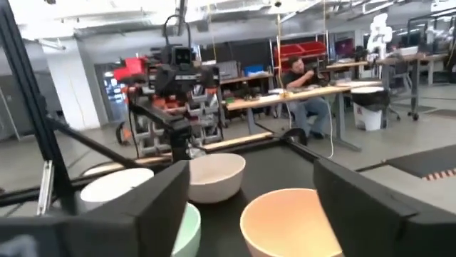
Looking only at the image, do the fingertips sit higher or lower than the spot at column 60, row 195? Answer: The fingertips are higher in the image.
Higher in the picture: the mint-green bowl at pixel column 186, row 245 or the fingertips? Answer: The fingertips are higher in the picture.
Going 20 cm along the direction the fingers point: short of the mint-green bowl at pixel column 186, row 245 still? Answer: no
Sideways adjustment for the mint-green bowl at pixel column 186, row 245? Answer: Roughly 65 mm to the left.
